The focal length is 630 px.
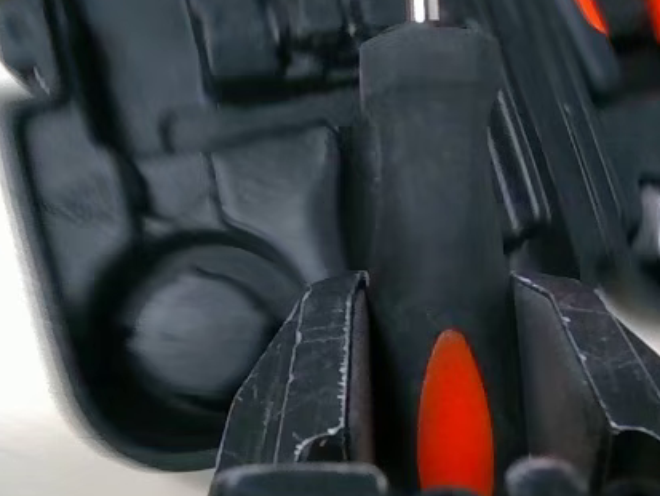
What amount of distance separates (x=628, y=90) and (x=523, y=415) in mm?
115

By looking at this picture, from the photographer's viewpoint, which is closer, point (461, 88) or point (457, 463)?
point (457, 463)

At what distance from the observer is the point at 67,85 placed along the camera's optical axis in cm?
15.6

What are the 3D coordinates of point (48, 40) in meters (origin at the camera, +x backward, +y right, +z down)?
(-0.159, -0.066, -0.049)

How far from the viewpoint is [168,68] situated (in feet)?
0.529

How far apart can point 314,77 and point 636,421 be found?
0.124 meters

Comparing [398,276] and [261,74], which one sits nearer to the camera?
[398,276]

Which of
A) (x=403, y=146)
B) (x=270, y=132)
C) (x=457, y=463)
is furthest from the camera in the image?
(x=270, y=132)

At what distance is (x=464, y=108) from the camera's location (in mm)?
105

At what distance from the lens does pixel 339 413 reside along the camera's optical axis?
0.208 feet

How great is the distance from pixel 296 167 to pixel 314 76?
27mm

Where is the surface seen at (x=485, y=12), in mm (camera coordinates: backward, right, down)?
(-165, 41, -62)

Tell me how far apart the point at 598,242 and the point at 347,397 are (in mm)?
112

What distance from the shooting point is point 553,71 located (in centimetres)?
16.3

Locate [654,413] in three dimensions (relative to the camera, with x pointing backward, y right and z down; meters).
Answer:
(-0.060, 0.033, 0.017)

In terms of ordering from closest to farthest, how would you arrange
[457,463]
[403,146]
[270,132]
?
[457,463] → [403,146] → [270,132]

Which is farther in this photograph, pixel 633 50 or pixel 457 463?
pixel 633 50

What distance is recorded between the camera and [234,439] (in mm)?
63

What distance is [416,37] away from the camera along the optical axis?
4.27 inches

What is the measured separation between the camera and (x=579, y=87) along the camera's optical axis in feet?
0.532

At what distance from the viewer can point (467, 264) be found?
9.5cm

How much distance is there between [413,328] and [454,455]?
0.75 inches
